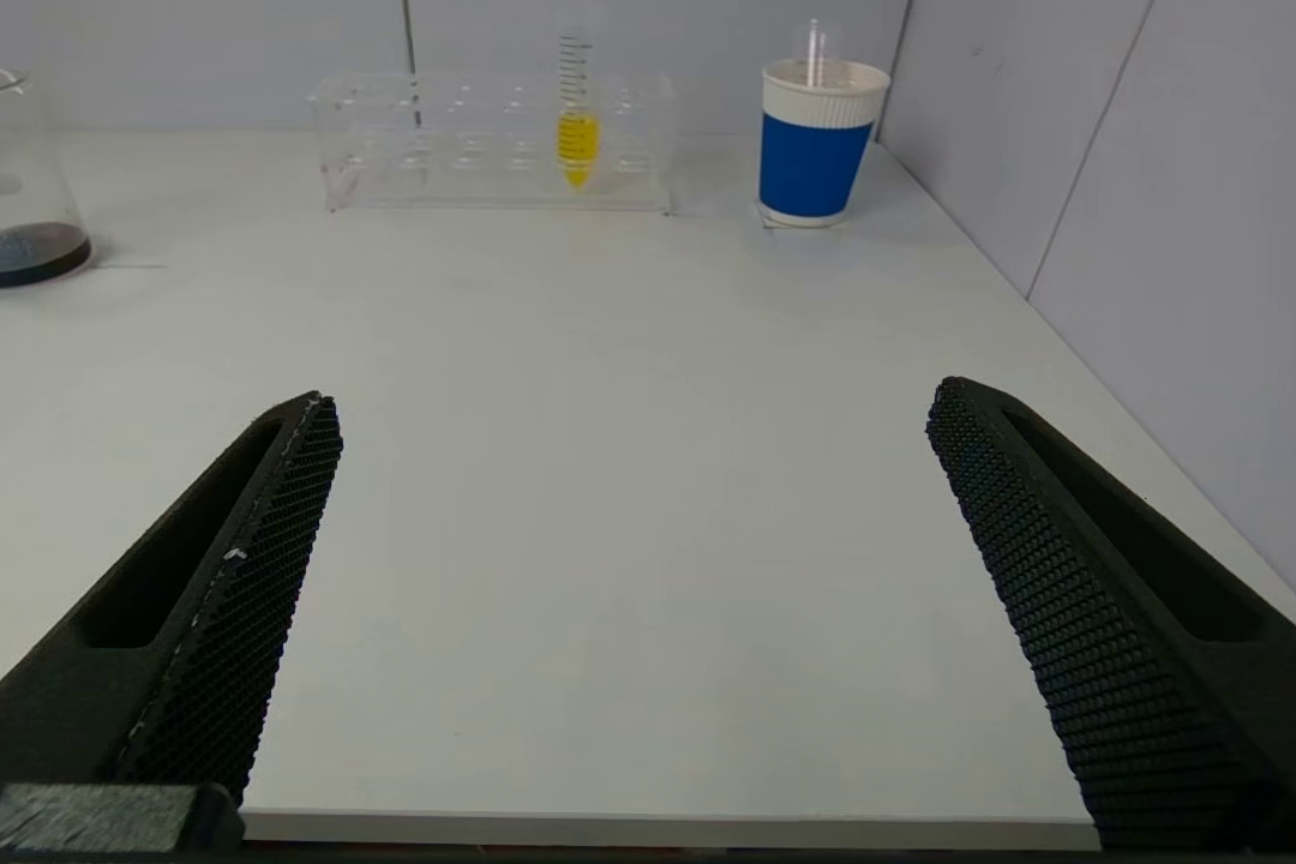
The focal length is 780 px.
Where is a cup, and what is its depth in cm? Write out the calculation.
Pixel: (822, 97)
Edge pixels: (821, 226), (827, 60)
Size in the image = √((827 − 821)² + (226 − 60)²) = 166 px
Real size ≈ 10.7 cm
Depth = focal length × real size ÷ size in the image = 780 × 10.7 ÷ 166 = 50.3 cm
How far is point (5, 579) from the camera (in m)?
0.276
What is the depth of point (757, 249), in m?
0.496
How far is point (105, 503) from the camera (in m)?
0.307
